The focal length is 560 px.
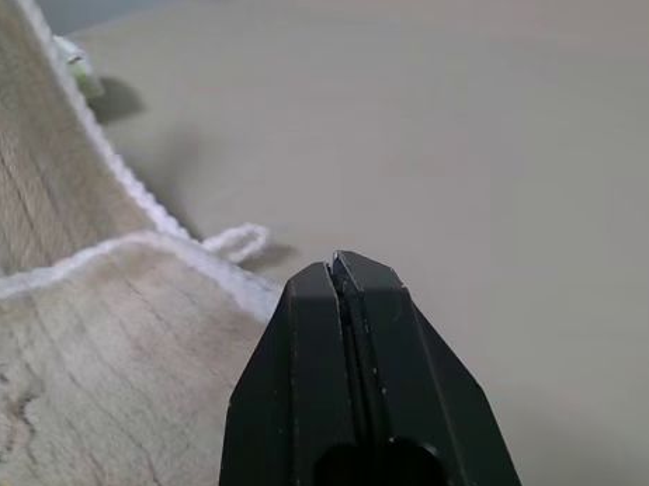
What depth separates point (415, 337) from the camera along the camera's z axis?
7.0 cm

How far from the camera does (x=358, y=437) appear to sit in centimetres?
6.1

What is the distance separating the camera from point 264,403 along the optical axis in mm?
63

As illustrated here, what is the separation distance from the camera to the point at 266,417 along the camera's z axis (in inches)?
2.43

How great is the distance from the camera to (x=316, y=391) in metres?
0.063

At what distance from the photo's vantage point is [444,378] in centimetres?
6.7

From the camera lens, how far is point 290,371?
6.7 cm

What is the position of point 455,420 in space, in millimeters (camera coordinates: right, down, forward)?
(14, 20, 63)

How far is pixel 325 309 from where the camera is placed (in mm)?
75

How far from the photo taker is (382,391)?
0.207ft

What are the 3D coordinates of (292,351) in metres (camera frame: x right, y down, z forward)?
(-0.004, 0.013, 0.068)
